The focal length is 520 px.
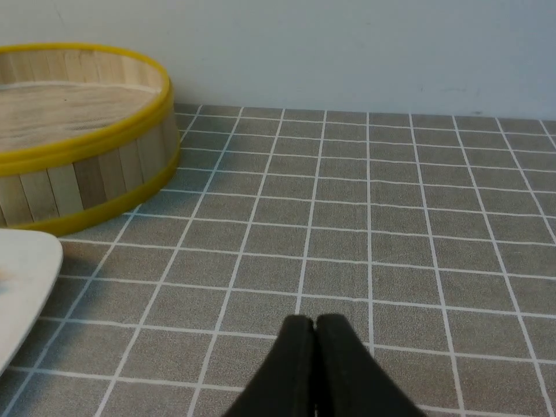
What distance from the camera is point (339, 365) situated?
9.0 cm

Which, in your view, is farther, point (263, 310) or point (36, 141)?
point (36, 141)

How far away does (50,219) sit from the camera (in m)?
0.40

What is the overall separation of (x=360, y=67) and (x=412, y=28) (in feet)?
0.21

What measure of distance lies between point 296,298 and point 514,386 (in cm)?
14.0

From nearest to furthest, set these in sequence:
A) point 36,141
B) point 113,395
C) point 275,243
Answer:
point 113,395 → point 275,243 → point 36,141

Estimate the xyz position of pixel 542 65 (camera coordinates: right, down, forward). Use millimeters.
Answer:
(272, -148, 537)

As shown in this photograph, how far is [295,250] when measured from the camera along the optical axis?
0.39 metres

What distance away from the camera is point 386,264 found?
0.37m

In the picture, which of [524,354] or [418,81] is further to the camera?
[418,81]

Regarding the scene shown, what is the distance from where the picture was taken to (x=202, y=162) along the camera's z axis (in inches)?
19.79

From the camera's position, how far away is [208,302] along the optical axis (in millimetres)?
347

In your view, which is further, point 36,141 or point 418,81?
point 418,81

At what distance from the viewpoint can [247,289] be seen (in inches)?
14.06

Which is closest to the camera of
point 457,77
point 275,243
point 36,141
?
point 275,243

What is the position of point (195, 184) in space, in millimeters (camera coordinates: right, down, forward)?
(-73, -21, 470)

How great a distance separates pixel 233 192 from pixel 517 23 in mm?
330

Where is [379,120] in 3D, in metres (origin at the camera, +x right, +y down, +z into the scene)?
(0.111, -0.097, 0.575)

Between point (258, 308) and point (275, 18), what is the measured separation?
0.34 m

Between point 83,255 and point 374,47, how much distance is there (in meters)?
0.36

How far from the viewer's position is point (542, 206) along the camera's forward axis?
431 mm

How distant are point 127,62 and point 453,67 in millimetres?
339

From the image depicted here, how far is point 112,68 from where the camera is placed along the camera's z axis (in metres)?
0.56
